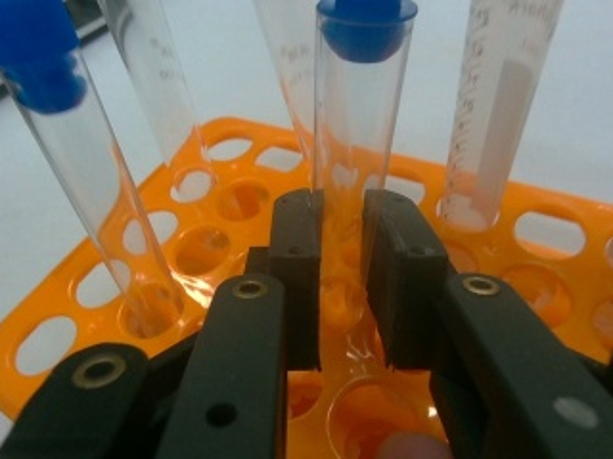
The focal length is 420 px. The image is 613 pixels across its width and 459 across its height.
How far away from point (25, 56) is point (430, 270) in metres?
0.08

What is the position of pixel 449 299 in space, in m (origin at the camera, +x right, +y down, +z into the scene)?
(0.025, 0.012, 0.072)

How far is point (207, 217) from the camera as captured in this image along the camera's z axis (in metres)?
0.14

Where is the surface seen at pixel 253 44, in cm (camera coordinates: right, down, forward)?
(-3.9, -13.8, 31.1)

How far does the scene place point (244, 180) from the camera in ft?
0.47

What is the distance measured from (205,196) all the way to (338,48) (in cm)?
9.4

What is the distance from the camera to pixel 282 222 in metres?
0.09

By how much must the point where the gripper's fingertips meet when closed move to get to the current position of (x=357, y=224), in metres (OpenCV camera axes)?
(0.000, -0.007, -0.030)

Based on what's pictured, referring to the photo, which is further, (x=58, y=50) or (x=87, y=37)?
(x=87, y=37)

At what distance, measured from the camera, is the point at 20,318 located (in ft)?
0.40

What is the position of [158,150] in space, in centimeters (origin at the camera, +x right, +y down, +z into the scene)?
(-8.8, -4.7, 24.7)

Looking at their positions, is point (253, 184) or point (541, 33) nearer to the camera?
point (541, 33)

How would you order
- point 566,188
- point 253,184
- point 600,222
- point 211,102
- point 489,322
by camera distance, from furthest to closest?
point 211,102
point 566,188
point 253,184
point 600,222
point 489,322

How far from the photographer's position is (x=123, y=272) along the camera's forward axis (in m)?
0.11

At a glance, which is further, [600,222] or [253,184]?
[253,184]

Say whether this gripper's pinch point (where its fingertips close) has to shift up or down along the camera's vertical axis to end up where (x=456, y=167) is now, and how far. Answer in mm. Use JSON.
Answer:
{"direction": "up", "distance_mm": 23}

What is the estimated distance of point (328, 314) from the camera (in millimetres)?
92

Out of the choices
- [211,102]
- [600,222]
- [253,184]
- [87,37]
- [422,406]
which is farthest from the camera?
[87,37]

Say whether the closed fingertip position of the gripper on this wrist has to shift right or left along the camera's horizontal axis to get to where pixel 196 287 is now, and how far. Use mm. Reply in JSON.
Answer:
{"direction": "left", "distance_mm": 41}

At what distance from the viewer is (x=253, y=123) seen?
0.17 m

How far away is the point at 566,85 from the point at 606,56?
0.04 m

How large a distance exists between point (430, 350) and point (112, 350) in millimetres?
57

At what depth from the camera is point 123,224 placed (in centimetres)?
9.9

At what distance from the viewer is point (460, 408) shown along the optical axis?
7.0 centimetres

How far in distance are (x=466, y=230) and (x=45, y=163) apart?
25.2cm

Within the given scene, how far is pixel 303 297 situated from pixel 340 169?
2.5cm

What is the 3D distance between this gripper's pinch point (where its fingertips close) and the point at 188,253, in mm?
50
